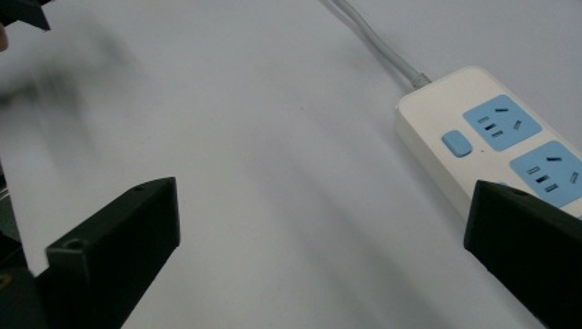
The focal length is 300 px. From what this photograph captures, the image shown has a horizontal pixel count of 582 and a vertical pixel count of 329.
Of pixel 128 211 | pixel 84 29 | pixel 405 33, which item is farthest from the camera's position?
pixel 84 29

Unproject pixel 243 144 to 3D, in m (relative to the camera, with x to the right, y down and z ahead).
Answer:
(-0.040, -0.017, 0.256)

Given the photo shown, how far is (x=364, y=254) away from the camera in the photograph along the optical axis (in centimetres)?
19.9

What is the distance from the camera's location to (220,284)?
20.9cm

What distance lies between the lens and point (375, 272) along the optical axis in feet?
0.632

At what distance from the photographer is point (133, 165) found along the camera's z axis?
0.271 m

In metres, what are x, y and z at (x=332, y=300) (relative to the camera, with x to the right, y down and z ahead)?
(0.027, 0.087, 0.190)

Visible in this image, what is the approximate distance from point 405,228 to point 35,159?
13.88 inches

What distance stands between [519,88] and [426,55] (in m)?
0.076

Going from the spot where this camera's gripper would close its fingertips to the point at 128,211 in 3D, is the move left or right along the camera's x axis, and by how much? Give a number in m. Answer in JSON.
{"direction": "left", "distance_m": 0.047}

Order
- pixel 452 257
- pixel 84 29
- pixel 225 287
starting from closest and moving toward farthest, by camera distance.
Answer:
pixel 452 257
pixel 225 287
pixel 84 29

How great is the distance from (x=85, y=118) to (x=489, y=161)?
36.4cm

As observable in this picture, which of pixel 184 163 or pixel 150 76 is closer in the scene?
pixel 184 163

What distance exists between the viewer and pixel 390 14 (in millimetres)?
289

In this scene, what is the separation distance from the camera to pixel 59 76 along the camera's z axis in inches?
13.81

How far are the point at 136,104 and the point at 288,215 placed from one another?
0.204 m

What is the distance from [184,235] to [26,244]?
0.149 metres

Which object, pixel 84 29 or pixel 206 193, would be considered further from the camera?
pixel 84 29

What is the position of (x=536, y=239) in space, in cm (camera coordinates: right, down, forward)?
(5.8, 1.8, 7.0)

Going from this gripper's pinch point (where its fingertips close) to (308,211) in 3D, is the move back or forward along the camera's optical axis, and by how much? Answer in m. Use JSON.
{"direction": "forward", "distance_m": 0.107}

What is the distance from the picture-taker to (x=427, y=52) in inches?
10.27

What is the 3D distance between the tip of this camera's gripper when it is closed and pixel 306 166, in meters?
0.123

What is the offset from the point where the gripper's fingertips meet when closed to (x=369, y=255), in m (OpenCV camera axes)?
(0.044, 0.054, 0.085)

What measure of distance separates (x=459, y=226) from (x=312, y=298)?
10.7 cm

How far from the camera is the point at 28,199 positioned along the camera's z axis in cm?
27.7

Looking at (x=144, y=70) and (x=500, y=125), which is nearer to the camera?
(x=500, y=125)

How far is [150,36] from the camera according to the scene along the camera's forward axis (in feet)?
1.152
